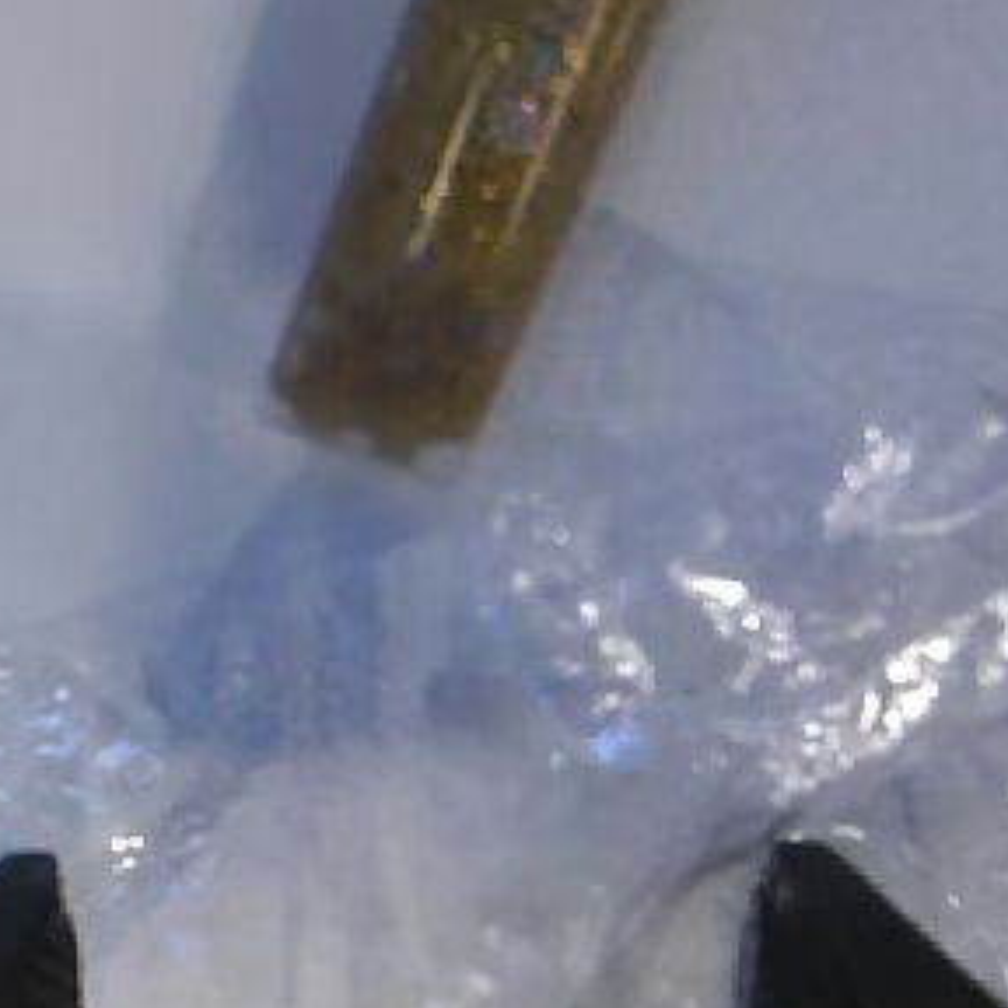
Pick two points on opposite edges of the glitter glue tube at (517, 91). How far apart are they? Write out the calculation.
Actual span ≈ 1.4 cm
Edge pixels: (397, 40), (612, 132)
Apparent span = √((612 − 397)² + (132 − 40)²) = 234 px
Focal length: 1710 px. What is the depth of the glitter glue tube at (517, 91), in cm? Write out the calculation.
Depth = focal length × actual span / apparent span = 1710 × 1.4 / 234 = 10.2 cm
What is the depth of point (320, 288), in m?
0.105
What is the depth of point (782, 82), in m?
0.110
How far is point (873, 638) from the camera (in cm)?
12.7
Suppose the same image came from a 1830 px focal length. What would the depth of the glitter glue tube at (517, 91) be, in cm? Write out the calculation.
Depth = focal length × actual span / apparent span = 1830 × 1.4 / 234 = 10.9 cm
